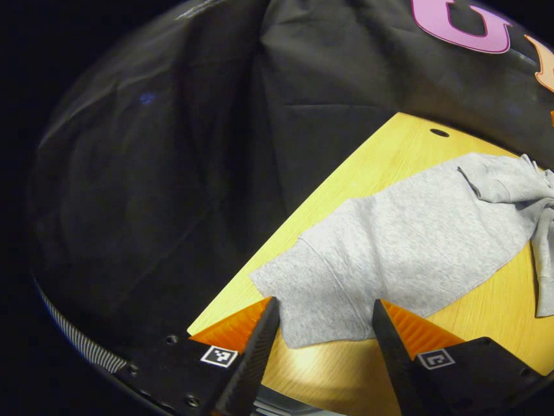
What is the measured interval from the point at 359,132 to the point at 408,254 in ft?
1.74

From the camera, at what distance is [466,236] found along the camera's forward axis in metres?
0.15

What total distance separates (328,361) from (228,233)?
1.562 feet

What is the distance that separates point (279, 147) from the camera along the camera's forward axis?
0.65 meters

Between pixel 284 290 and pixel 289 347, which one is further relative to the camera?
pixel 284 290

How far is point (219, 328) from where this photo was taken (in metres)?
0.10

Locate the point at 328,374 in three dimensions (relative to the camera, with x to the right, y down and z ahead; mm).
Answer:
(25, 131, 97)

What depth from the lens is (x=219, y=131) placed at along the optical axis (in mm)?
427

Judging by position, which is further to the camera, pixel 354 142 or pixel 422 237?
pixel 354 142

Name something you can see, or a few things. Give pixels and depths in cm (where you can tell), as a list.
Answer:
- grey sweatshirt [419, 243]: 16.5 cm
- yellow wooden table [496, 320]

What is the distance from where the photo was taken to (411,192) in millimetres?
221

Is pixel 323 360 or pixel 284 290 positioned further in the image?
pixel 284 290

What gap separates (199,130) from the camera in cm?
37.9

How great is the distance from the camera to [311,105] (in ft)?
1.76

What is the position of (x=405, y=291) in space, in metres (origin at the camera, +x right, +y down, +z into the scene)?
(0.103, 0.079, 0.133)

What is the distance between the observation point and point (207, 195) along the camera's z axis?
1.494 feet

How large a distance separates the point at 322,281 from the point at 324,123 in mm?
556

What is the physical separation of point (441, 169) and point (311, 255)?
263mm
